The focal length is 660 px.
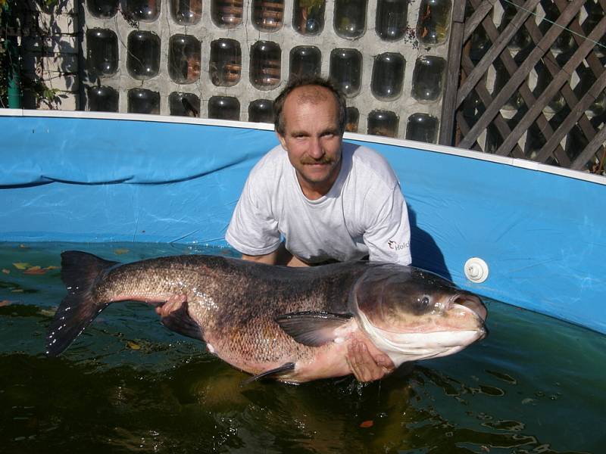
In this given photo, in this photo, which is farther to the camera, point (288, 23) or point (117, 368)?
point (288, 23)

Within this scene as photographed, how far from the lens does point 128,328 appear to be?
162 inches

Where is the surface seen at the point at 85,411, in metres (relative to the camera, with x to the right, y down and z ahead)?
(-1.05, 0.90, 3.21)

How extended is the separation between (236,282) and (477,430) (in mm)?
1382

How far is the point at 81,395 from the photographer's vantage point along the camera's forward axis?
3.34 meters

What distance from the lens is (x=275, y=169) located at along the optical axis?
390cm

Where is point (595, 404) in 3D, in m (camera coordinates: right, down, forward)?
(1.55, 0.94, 3.49)

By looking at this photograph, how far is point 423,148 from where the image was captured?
535cm

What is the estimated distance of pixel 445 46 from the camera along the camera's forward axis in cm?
716

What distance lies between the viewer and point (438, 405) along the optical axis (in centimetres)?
343

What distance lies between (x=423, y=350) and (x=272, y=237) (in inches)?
62.2

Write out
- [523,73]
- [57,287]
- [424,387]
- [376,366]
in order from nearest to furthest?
1. [376,366]
2. [424,387]
3. [57,287]
4. [523,73]

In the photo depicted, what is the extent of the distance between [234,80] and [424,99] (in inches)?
84.0

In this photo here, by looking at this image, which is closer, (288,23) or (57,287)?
(57,287)

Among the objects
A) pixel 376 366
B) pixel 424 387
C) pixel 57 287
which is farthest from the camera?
pixel 57 287

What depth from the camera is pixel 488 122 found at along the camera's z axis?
708cm

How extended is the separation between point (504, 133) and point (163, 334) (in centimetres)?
461

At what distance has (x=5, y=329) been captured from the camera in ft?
12.8

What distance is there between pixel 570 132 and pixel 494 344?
3956 millimetres

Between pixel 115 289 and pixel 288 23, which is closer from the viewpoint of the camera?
pixel 115 289

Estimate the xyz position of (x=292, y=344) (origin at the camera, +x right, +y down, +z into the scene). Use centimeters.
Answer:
(-5, 56, 313)

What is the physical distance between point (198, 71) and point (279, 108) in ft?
13.4

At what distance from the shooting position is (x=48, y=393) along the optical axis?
11.0 feet
